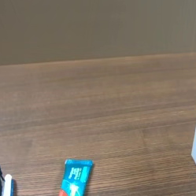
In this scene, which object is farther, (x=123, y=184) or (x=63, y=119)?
(x=63, y=119)

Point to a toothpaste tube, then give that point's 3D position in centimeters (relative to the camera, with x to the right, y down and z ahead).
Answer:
(72,193), at (-2.6, 10.3, 28.7)

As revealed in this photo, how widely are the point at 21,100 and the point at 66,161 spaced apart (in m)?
0.19

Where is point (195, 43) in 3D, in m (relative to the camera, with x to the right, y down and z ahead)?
(0.244, -0.135, 0.609)

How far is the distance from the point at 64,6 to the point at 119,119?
29.0 cm

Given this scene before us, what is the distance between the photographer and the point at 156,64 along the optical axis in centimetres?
57.4

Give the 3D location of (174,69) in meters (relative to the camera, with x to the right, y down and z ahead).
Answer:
(0.171, -0.063, 0.550)

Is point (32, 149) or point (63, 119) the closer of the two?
point (32, 149)

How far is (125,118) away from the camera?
415 mm

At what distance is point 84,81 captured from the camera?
0.53 meters

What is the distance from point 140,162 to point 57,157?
11.0 cm

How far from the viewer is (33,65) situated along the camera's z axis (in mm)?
610

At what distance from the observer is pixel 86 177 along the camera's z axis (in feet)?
1.02

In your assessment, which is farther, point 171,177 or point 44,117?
point 44,117

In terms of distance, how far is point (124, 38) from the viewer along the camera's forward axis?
594 millimetres

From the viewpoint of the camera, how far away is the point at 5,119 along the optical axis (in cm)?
43.6

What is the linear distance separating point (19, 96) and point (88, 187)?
255mm

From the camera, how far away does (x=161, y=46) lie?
0.61 meters
